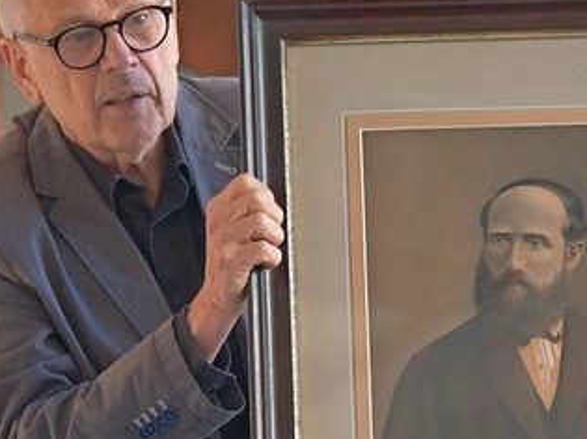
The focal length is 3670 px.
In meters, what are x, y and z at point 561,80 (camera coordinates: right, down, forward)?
(0.24, -0.13, 3.32)

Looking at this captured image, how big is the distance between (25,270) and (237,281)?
0.82 metres

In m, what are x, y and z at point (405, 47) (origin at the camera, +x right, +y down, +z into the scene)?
(0.10, -0.16, 3.32)

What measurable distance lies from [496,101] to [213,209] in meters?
0.27

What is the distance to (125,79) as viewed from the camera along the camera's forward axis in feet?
13.7

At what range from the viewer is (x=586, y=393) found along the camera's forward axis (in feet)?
10.8

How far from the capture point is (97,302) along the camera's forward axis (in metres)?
4.16

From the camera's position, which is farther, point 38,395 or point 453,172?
point 38,395

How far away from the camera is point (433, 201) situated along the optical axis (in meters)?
3.32

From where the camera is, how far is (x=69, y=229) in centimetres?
421

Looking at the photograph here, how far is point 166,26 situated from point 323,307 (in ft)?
3.36

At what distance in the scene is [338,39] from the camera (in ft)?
10.9

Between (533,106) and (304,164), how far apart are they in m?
0.21

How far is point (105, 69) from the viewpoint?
4.17 metres

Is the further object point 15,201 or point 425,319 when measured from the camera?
point 15,201

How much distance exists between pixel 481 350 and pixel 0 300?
99 cm

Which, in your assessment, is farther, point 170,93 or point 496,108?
point 170,93

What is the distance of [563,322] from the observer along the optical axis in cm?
329

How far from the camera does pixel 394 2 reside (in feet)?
10.8

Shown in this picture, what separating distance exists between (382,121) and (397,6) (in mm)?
111

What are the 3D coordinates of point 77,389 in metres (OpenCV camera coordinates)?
(-0.23, 0.18, 3.85)
